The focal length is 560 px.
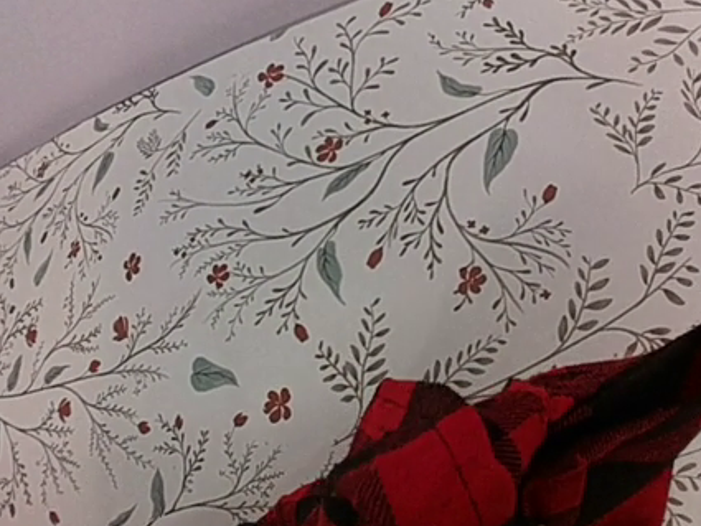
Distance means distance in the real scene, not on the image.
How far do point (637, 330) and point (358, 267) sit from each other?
128 mm

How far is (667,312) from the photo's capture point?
196mm

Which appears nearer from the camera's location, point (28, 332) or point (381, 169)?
point (381, 169)

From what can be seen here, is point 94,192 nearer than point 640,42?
No

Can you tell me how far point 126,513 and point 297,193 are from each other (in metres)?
0.208

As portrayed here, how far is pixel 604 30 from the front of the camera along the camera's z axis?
240mm

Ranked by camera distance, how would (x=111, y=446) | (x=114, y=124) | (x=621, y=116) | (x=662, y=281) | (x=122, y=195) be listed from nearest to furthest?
(x=662, y=281)
(x=621, y=116)
(x=111, y=446)
(x=122, y=195)
(x=114, y=124)

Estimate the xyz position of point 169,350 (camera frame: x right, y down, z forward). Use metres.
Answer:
(-0.102, 0.049, 0.302)

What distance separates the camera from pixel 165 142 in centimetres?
35.5

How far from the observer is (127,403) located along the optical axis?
306 mm

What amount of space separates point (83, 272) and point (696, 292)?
36.1 centimetres

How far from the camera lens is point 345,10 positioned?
31.9cm

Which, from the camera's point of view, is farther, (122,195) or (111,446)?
(122,195)

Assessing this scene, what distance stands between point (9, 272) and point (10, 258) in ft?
0.043

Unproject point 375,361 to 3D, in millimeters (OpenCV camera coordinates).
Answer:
(11, 44, 246)

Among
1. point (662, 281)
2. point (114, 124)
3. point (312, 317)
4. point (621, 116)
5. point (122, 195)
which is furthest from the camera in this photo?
point (114, 124)

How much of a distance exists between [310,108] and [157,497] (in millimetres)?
232

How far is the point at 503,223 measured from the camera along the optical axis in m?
0.238

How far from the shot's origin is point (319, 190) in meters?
0.287

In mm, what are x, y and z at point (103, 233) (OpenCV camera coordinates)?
(-169, -20, 359)

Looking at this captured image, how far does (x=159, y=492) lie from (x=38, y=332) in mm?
168

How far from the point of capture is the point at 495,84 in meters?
0.259

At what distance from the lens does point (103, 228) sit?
0.361 meters
